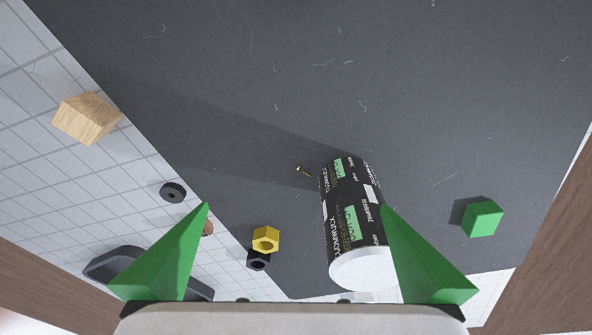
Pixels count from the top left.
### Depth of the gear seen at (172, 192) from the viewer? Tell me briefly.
272mm or so.

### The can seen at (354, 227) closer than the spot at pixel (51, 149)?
Yes.

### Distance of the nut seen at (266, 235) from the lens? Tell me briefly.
About 310mm.

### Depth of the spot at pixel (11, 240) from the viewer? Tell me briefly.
357mm from the camera.

